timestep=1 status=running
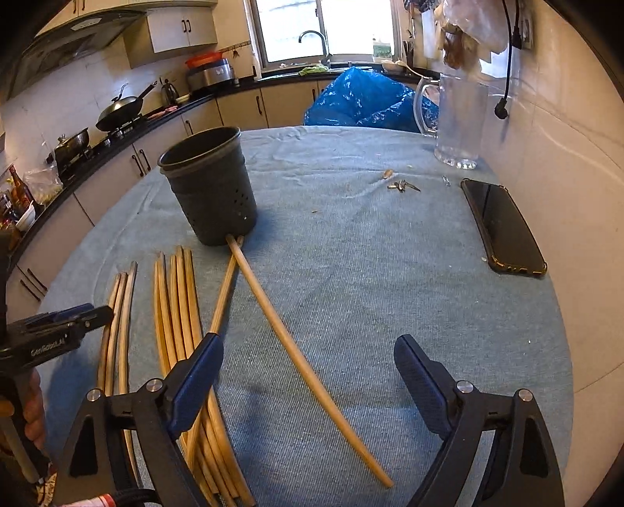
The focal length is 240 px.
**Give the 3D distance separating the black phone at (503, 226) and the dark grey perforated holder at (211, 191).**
30.4 centimeters.

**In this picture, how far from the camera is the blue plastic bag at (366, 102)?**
59.5 centimeters.

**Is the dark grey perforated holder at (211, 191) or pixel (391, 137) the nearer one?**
The dark grey perforated holder at (211, 191).

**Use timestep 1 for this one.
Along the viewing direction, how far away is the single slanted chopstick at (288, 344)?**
15.2 centimeters.

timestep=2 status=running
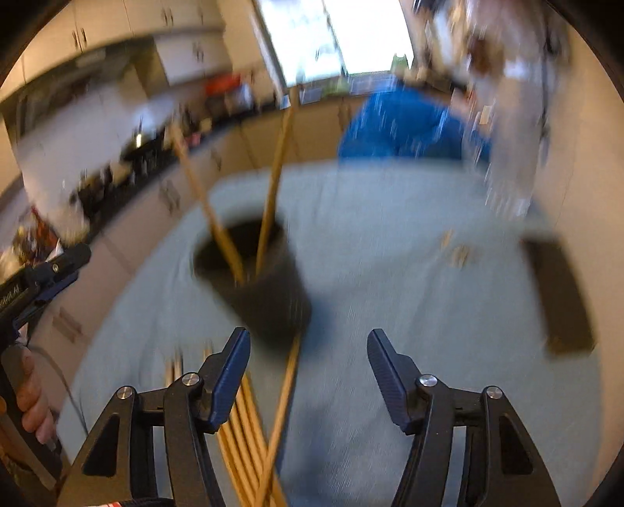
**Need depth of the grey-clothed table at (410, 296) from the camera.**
21.6 centimeters.

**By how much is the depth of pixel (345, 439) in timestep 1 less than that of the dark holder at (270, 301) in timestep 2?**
6.5 centimeters.

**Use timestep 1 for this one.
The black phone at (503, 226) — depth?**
20.0 centimeters.

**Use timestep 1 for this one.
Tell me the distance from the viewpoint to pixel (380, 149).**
34.7 centimeters.

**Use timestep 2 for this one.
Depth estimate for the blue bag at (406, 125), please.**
56.1 centimeters.

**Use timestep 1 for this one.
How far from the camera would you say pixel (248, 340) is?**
16.4 centimeters.

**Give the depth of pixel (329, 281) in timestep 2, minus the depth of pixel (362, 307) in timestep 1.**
8.4 centimeters.

